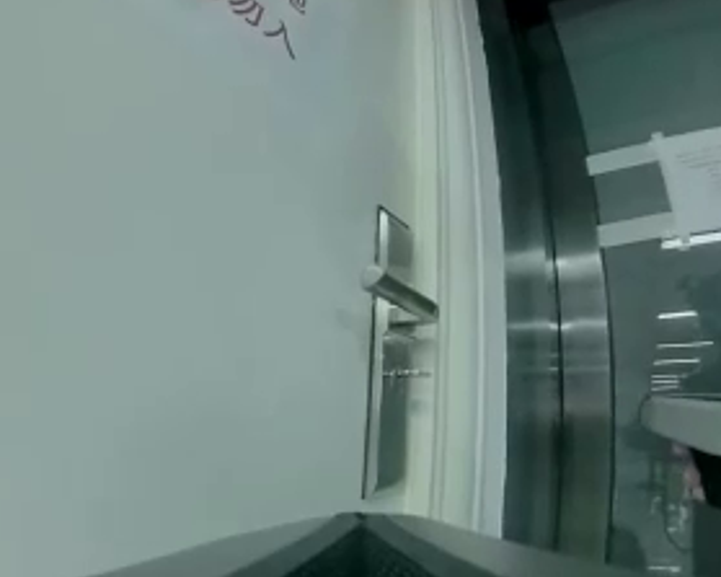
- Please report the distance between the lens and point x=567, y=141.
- Approximately 84.7 cm
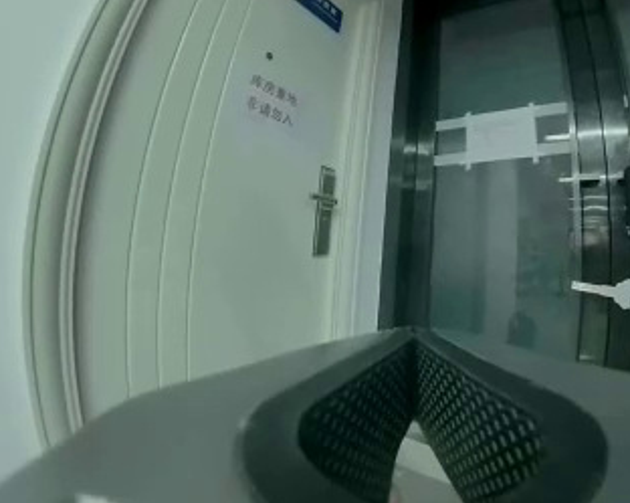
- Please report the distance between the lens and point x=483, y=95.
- Approximately 109.0 cm
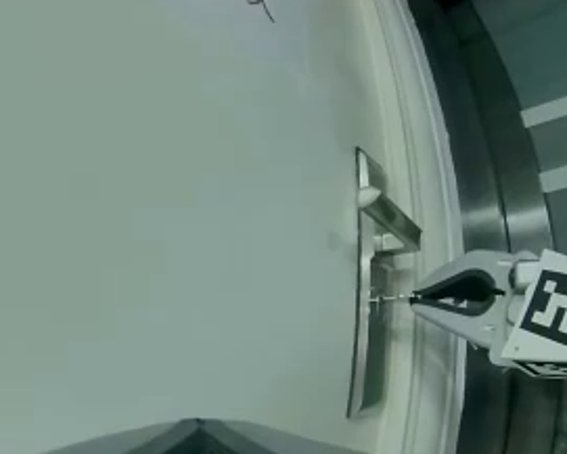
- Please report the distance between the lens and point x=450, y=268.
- Approximately 32.8 cm
